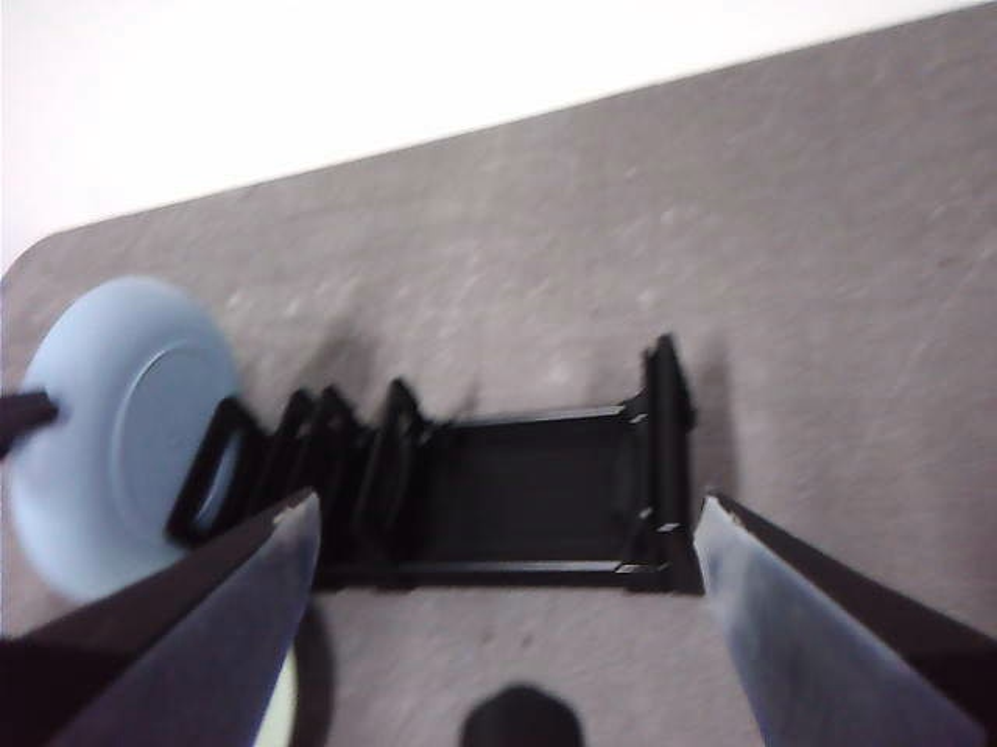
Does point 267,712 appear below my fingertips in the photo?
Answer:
yes
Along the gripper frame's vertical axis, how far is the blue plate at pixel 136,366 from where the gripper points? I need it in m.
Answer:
down: 0.07 meters
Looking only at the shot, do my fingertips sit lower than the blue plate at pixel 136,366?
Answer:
yes
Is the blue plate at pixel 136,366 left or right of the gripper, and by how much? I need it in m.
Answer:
left: 0.20 meters
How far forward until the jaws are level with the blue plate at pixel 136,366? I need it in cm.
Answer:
25 centimeters
